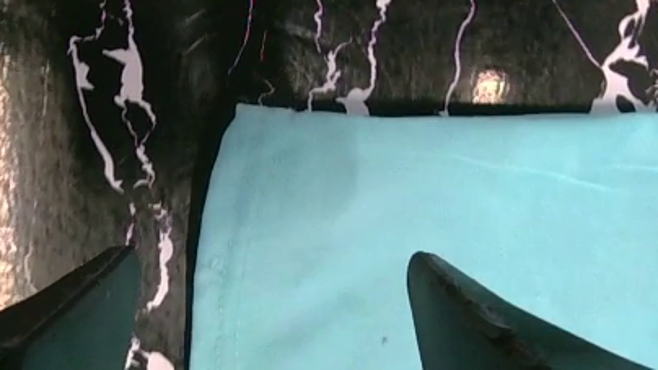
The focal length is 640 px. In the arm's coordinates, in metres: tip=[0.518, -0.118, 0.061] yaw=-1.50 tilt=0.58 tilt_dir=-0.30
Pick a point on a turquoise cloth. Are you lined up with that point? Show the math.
Turquoise cloth: at (642, 232)
Where the gripper would land: (244, 207)
Offset right in the picture ~ 0.145 m
Offset up in the picture ~ -0.021 m
Picture right, in the arm's axes = (cos(yaw), sin(yaw)) = (cos(-1.50), sin(-1.50)) = (0.071, -0.997)
Picture up, in the arm's axes = (-sin(yaw), cos(yaw)) = (0.997, 0.071)
Move = offset right * picture right + offset up * picture up = 0.145 * (0.071, -0.997) + (-0.021) * (0.997, 0.071) = (-0.011, -0.146) m
Target = tip + move = (0.518, -0.118) + (-0.011, -0.146) = (0.507, -0.264) m
Distance to move = sqrt((-0.011)**2 + (-0.146)**2) = 0.146 m
Lined up (within 0.02 m)? 0.146 >= 0.02, so no
